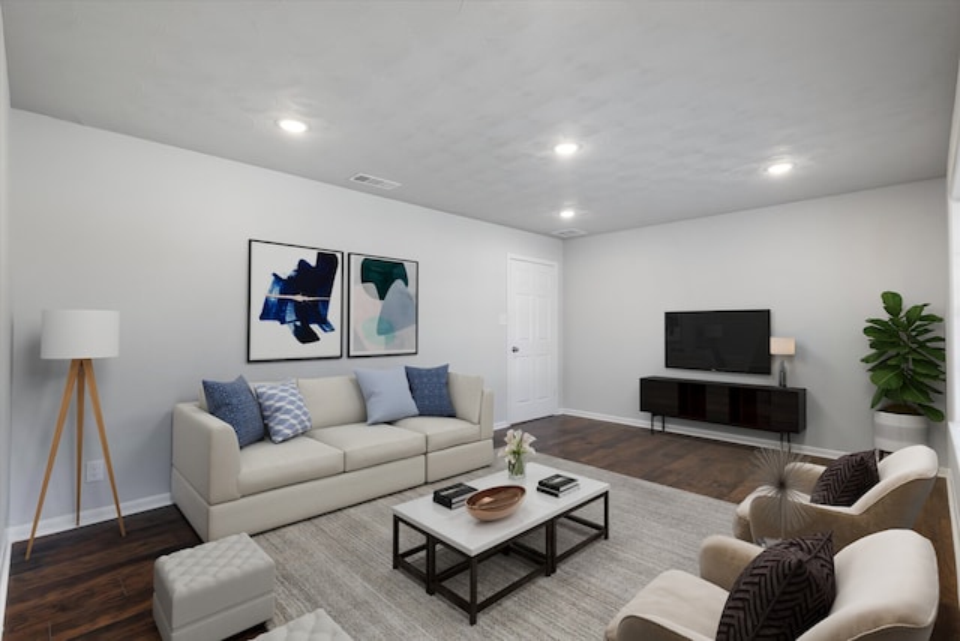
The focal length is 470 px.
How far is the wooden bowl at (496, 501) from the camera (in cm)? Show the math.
Edge pixels: (466, 507), (526, 493)
Physical size ≈ 31.4 cm
Apparent size = √((526 - 466)² + (507 - 493)²) = 62 px
Distance from the camera = focal length · physical size / apparent size = 470 · 31.4 / 62 = 238.0 cm
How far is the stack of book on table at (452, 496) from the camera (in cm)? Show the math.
Edge pixels: (435, 503), (476, 488)
Physical size ≈ 23.8 cm
Apparent size = √((476 - 435)² + (503 - 488)²) = 44 px
Distance from the camera = focal length · physical size / apparent size = 470 · 23.8 / 44 = 254.2 cm
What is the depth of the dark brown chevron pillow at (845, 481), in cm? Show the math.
Edge pixels: (815, 503), (874, 450)
Physical size ≈ 35.4 cm
Apparent size = √((874 - 815)² + (503 - 450)²) = 79 px
Distance from the camera = focal length · physical size / apparent size = 470 · 35.4 / 79 = 210.6 cm
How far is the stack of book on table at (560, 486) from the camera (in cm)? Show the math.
Edge pixels: (539, 491), (574, 477)
Physical size ≈ 22.0 cm
Apparent size = √((574 - 539)² + (491 - 477)²) = 38 px
Distance from the camera = focal length · physical size / apparent size = 470 · 22.0 / 38 = 272.1 cm
